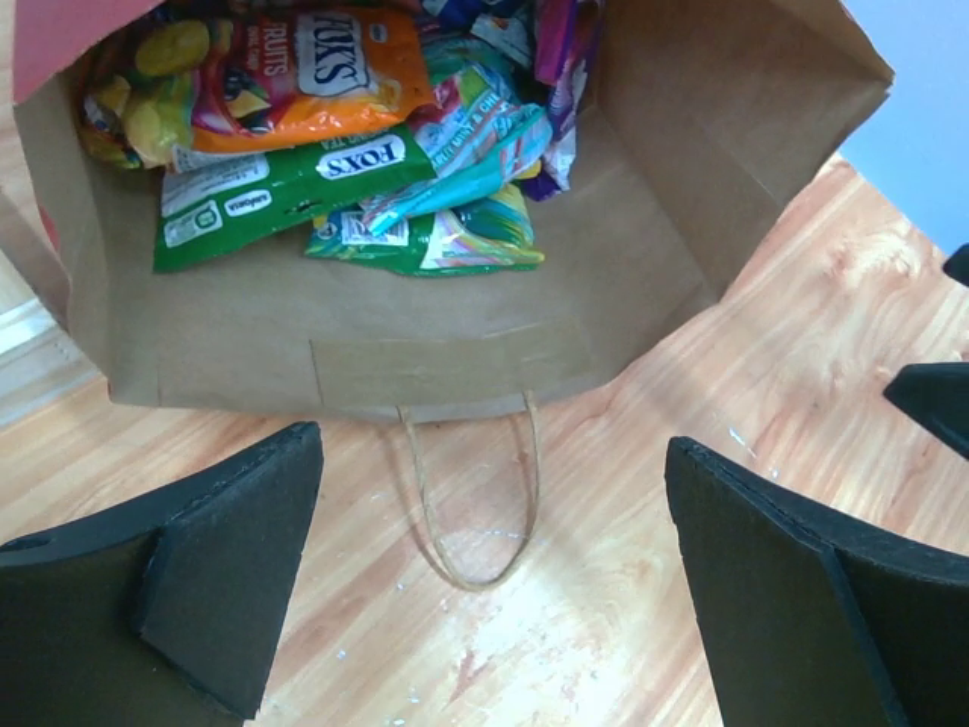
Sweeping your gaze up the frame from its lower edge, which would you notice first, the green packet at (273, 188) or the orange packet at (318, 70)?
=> the green packet
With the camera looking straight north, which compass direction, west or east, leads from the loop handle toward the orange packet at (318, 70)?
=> west
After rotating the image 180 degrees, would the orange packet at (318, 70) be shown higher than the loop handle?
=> no
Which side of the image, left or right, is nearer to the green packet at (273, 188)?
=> left
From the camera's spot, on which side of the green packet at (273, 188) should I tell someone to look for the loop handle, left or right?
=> right
